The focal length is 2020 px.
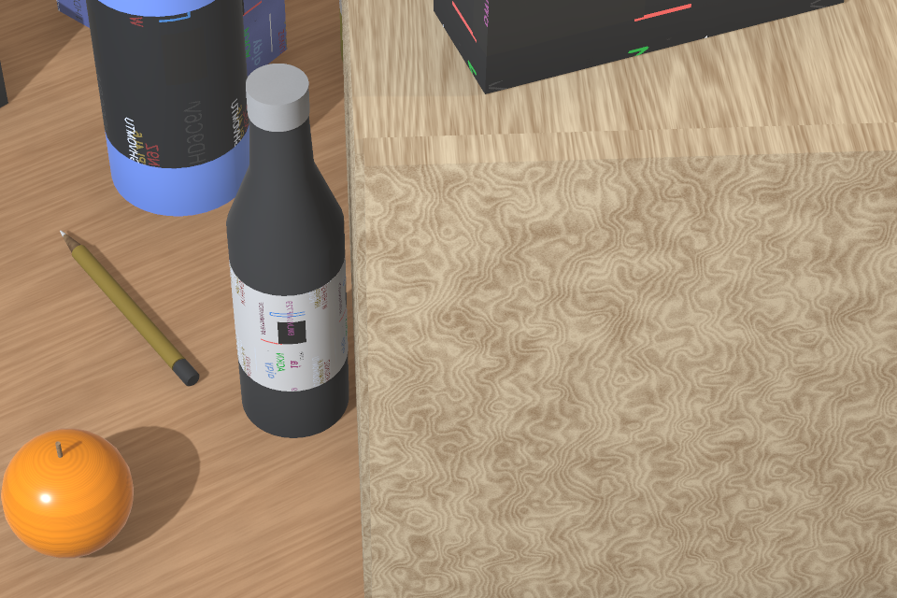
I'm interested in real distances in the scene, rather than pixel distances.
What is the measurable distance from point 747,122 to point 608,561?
274 millimetres

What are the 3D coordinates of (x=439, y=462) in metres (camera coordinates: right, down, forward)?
(-0.004, 0.075, 0.925)

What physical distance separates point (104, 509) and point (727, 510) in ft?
1.023

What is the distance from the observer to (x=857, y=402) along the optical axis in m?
0.911

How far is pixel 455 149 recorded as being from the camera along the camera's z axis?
0.792 m

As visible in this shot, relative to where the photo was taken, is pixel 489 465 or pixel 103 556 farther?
pixel 103 556

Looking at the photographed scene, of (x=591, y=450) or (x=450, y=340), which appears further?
(x=591, y=450)

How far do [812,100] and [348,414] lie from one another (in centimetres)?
39.4

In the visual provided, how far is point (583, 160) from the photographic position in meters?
0.790

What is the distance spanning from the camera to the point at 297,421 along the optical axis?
1099 millimetres

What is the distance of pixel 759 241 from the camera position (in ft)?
2.722

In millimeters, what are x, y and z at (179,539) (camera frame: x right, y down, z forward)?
(-141, 126, 1062)

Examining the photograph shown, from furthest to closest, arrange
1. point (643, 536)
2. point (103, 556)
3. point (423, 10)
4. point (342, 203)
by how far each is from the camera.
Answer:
point (342, 203) > point (103, 556) > point (643, 536) > point (423, 10)

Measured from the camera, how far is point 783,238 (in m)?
0.829

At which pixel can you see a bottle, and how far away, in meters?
[288, 267], 1.009 meters

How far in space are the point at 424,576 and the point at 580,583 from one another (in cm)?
7.9

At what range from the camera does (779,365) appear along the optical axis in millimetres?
889

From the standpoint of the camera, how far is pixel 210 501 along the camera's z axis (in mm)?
1079
